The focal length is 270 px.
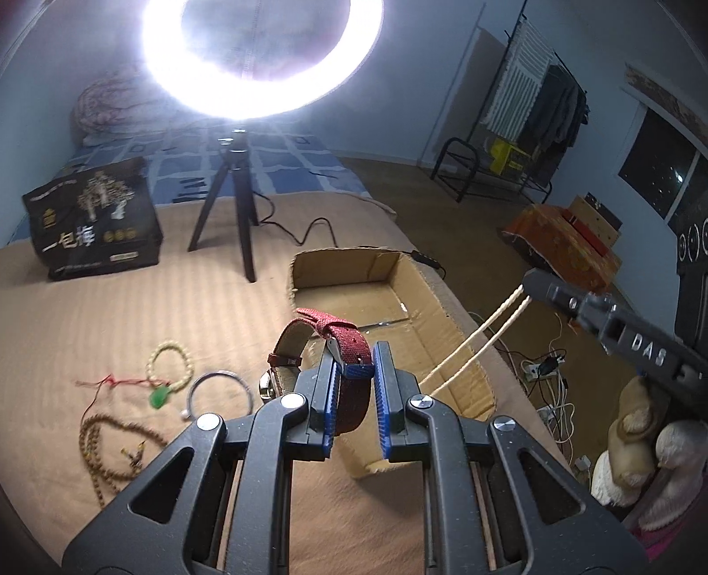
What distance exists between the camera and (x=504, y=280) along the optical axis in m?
1.21

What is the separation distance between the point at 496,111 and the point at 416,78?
1.948 ft

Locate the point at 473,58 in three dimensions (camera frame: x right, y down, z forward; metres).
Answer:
(0.913, -1.728, 1.372)

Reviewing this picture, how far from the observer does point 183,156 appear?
0.61m

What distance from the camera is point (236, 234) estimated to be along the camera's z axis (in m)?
0.43

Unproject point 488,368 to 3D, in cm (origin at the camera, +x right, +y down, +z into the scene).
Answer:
(20.7, 12.7, 37.3)

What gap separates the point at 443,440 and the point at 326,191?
23.58 inches

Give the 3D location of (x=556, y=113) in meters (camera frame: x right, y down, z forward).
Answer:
(1.556, -1.310, 1.329)

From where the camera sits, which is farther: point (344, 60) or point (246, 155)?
point (246, 155)

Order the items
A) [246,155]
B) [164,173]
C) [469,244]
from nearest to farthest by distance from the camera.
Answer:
[246,155] < [164,173] < [469,244]

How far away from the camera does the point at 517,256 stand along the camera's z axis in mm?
1437

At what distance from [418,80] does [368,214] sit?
1594 millimetres

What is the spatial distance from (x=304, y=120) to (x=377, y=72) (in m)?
0.57

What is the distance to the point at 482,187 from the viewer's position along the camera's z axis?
7.074ft

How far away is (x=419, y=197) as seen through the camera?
159.4cm

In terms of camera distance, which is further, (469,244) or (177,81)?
(469,244)

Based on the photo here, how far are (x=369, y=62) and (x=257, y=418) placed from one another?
185.2 cm

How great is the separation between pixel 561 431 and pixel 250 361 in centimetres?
100.5

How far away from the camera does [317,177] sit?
67.0 cm

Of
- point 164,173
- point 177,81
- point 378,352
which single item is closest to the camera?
point 378,352

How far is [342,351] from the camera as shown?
105 millimetres

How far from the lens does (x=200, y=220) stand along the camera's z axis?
0.35 metres

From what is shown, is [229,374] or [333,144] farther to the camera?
[333,144]
